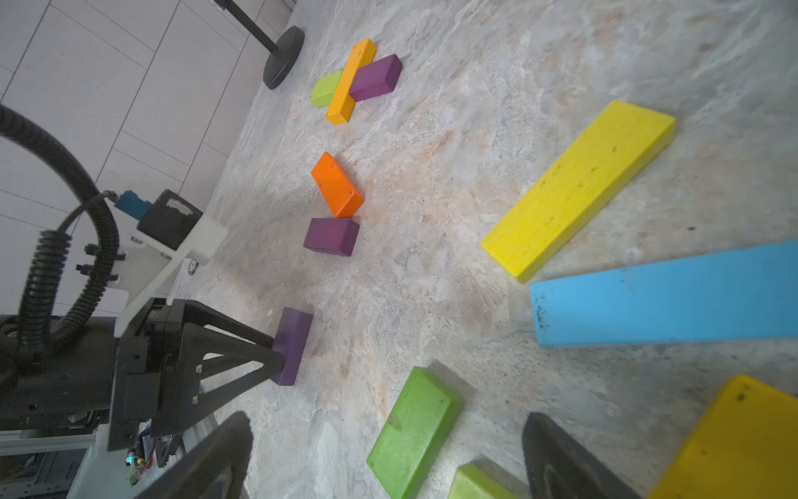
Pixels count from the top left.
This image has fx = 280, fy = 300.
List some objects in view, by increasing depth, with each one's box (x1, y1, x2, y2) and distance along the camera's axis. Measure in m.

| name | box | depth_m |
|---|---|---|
| yellow wooden block | [481, 100, 676, 283] | 0.131 |
| green wooden block | [367, 367, 463, 499] | 0.154 |
| orange wooden block | [311, 152, 364, 218] | 0.262 |
| yellow wooden block | [326, 39, 376, 125] | 0.320 |
| green wooden block | [310, 70, 343, 107] | 0.364 |
| black round stand base | [263, 26, 305, 89] | 0.531 |

